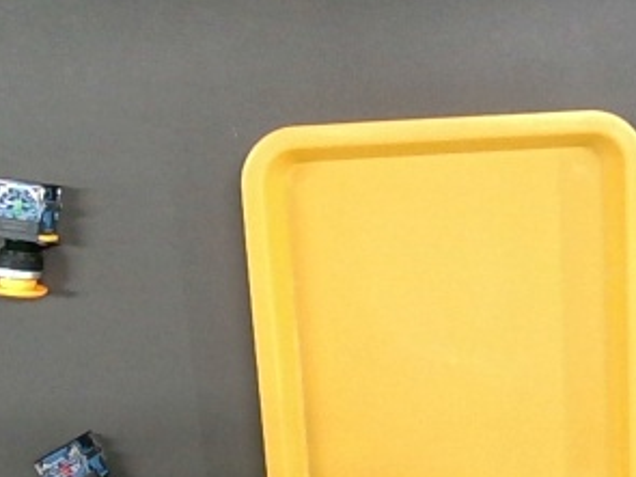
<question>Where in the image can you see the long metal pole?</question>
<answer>I'd need a view that shows the long metal pole, and this one doesn't.</answer>
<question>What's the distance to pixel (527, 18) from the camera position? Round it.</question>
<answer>Pixel (527, 18) appears at a camera distance of 55 cm.</answer>
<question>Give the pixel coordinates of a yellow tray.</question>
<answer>(451, 355)</answer>
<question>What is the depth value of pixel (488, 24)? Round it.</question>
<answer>In this image, the depth of pixel (488, 24) is roughly 56 cm.</answer>
